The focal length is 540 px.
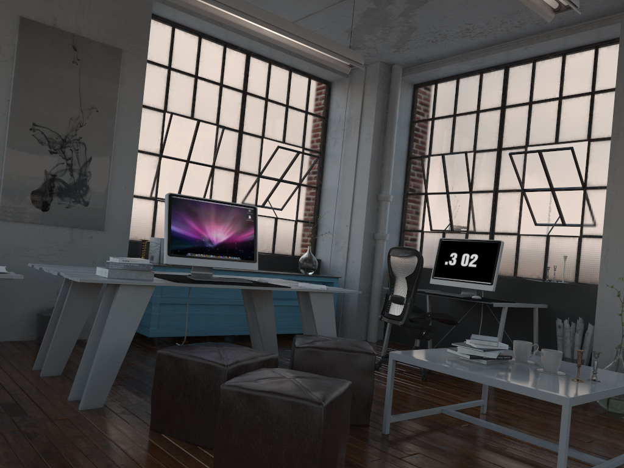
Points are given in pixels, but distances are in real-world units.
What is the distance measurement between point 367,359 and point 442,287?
3.18 meters

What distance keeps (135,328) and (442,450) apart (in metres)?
1.78

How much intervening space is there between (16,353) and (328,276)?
3192 millimetres

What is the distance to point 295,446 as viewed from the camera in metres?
2.00

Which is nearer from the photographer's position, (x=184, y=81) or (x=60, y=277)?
(x=60, y=277)

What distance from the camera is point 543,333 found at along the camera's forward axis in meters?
5.07

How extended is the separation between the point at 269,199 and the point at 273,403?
4820mm

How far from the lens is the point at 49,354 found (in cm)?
346

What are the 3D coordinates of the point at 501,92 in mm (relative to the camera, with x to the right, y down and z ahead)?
(2035, -1686, 5810)

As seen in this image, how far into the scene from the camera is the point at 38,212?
4486 millimetres

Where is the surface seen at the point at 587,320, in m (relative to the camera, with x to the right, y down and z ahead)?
(2.44, 0.63, 4.79)

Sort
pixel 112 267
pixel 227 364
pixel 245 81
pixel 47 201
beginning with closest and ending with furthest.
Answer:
pixel 227 364 → pixel 112 267 → pixel 47 201 → pixel 245 81

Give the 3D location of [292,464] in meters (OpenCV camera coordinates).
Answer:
(-0.07, 0.80, 2.00)

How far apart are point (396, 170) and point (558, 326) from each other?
2.68 m

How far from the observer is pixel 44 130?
4.49 meters

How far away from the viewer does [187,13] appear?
5.28 meters

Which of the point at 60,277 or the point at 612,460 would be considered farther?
the point at 60,277

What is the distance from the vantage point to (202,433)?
248 cm

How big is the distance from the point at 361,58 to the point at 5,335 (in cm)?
374

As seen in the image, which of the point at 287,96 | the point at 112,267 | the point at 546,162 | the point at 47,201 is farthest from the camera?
the point at 287,96

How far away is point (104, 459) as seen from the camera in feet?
7.36

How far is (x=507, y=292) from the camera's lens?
5.39 meters

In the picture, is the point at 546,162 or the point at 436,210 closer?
the point at 546,162
